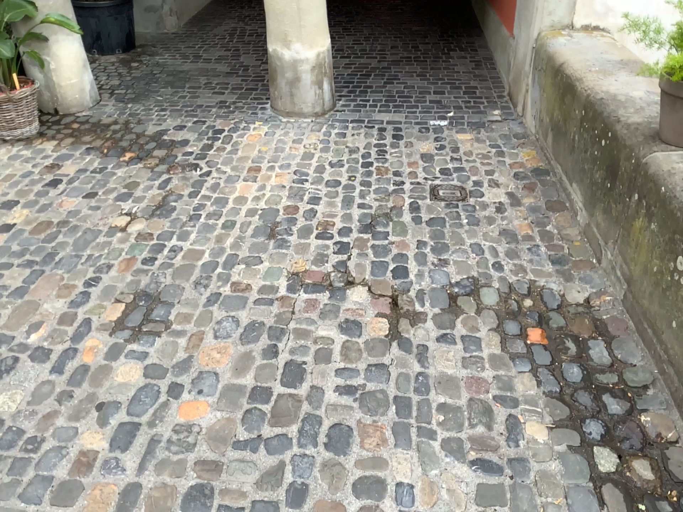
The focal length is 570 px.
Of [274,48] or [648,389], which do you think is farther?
[274,48]

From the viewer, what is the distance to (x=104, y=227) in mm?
2799

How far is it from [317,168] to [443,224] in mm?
877

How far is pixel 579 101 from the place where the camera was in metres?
2.64

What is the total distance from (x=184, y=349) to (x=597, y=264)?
5.66 feet

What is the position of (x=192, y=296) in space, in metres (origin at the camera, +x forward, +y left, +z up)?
(2.35, 0.60, -0.17)

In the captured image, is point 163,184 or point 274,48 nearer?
point 163,184

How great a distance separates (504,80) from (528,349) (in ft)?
8.59

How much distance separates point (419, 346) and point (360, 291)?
0.40 metres

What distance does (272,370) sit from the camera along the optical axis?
2.00 meters

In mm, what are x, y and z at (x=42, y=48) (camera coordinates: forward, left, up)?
(3701, 1918, 1366)

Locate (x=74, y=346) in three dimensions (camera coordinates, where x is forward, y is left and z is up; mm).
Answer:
(2115, 976, -338)

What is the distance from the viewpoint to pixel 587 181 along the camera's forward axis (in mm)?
2510

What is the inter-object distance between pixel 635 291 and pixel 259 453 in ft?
4.72

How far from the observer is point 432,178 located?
3150mm

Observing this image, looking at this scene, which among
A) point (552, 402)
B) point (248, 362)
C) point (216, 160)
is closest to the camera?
point (552, 402)

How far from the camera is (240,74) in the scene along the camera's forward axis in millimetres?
4645

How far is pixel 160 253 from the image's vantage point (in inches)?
103

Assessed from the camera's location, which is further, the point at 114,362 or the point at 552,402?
the point at 114,362

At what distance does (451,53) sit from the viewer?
16.0ft

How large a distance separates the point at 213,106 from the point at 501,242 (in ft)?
7.99

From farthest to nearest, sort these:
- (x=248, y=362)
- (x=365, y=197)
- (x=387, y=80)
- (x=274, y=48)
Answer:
(x=387, y=80), (x=274, y=48), (x=365, y=197), (x=248, y=362)

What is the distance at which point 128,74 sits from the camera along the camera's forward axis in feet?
15.6
